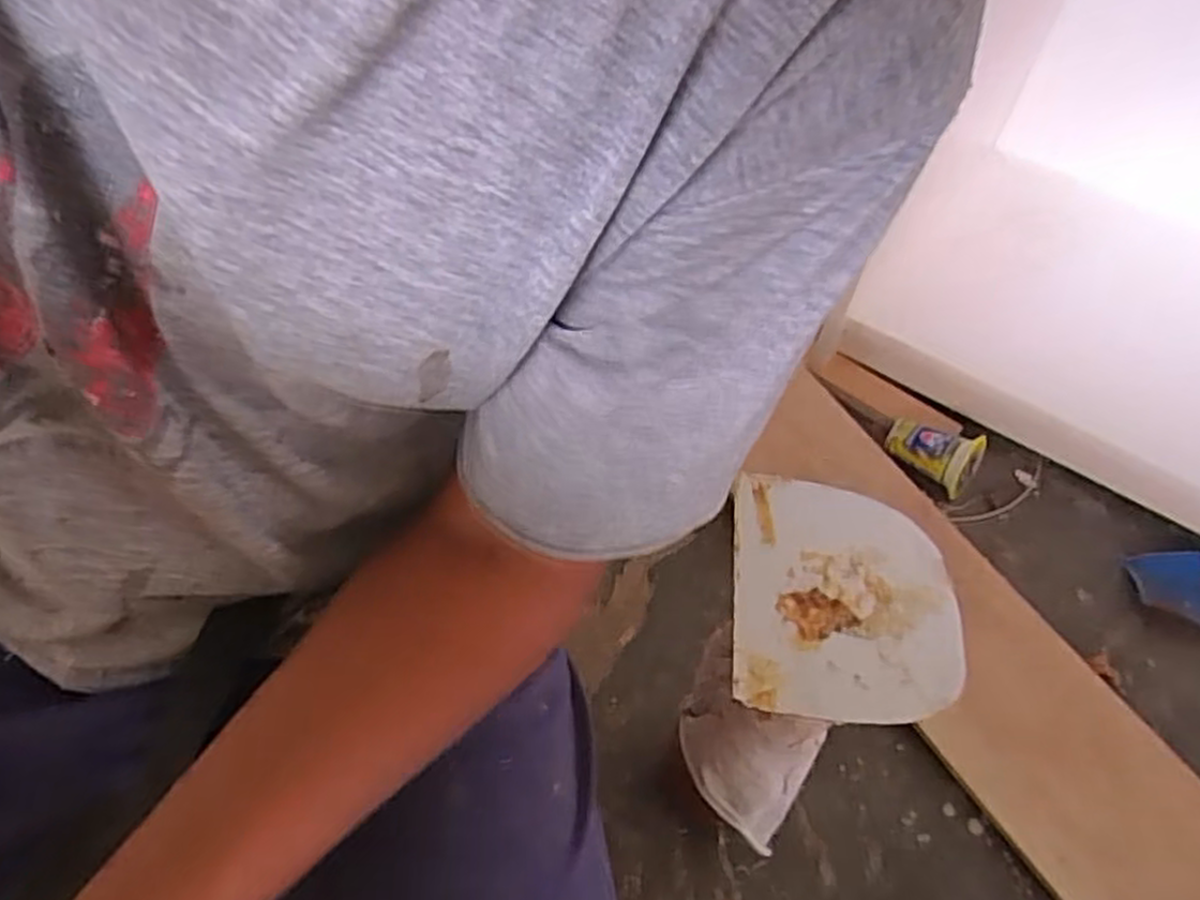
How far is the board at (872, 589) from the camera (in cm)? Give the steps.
Edge pixels: (844, 489), (844, 724)
Actual span ≈ 12.4 cm
Span in pixels = 724 - 489 = 235 px
Focal length ≈ 810 px
Depth = focal length · actual span / span in pixels = 810 · 12.4 / 235 = 42.7 cm
